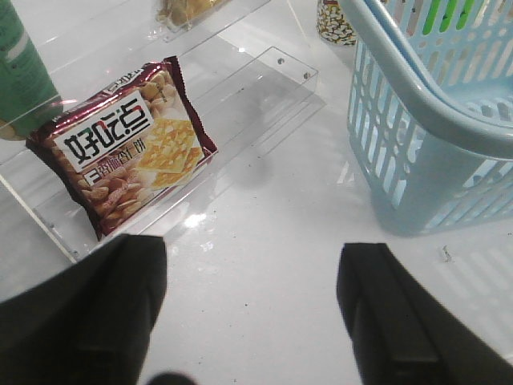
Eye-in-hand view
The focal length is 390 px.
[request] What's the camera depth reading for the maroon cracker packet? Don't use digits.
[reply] Thirty-five centimetres
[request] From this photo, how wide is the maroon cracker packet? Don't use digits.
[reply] Fourteen centimetres
